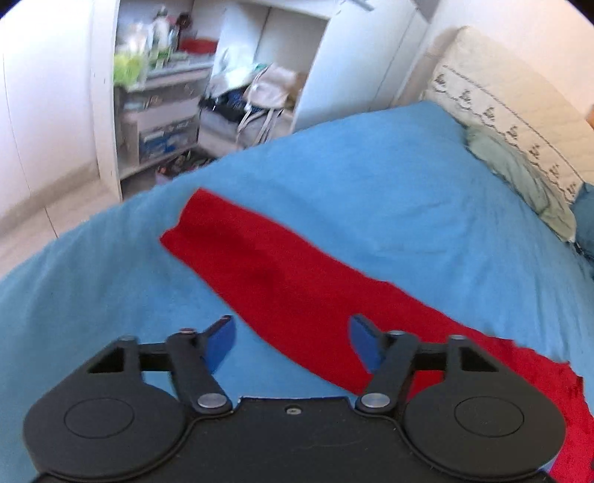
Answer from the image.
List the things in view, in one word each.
Bed, cloth, pillow, cabinet, drawers, bottles, floor, gripper
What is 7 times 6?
7 times 6 is 42.
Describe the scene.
A long piece of red cloth lies across a bed with a blue cover, and a cream patterned cushion or pillow rests at the far right. Behind the bed is an open white cabinet holding drawers, bottles and a pile of bags or cloth. A black two-fingered gripper with blue tips is in the foreground.
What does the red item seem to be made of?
It seems to be made of soft fabric.
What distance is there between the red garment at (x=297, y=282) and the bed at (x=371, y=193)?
20.3cm
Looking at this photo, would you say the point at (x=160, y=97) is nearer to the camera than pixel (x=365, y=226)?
no
